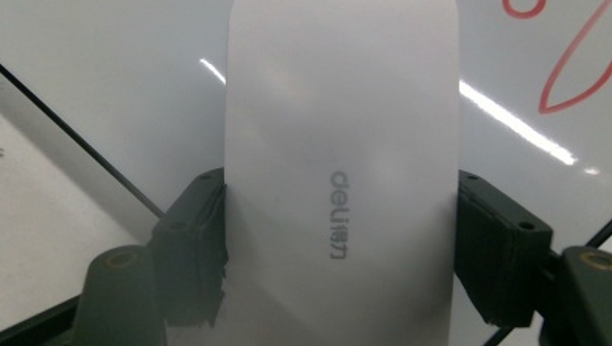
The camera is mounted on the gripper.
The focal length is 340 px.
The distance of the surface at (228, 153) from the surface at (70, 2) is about 111 millimetres.
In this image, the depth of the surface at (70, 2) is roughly 135 millimetres.
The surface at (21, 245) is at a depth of 131 millimetres.
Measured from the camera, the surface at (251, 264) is 86 millimetres away.
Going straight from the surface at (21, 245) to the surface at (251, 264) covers 108 millimetres.
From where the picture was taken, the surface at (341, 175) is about 85 millimetres away.
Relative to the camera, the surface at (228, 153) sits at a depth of 87 millimetres.
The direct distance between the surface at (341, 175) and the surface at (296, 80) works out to 27 millimetres.
